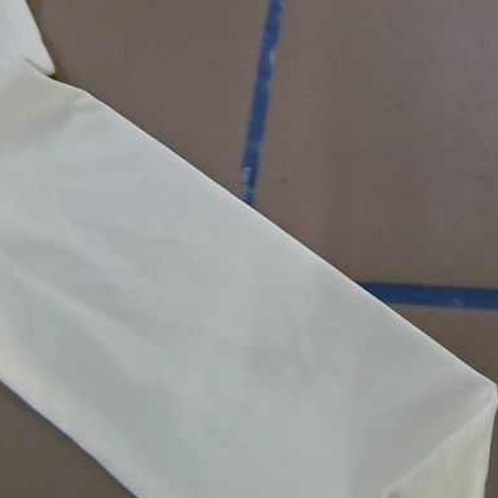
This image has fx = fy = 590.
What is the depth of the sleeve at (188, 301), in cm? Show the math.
Physical size ≈ 14.2 cm
Edge pixels: (74, 438), (260, 216)
Size in pixels = √((260 - 74)² + (438 - 216)²) = 290 px
Depth = focal length × physical size / size in pixels = 590 × 14.2 / 290 = 28.9 cm
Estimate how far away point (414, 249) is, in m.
0.288
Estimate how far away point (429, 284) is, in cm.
28.1
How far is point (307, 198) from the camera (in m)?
0.309
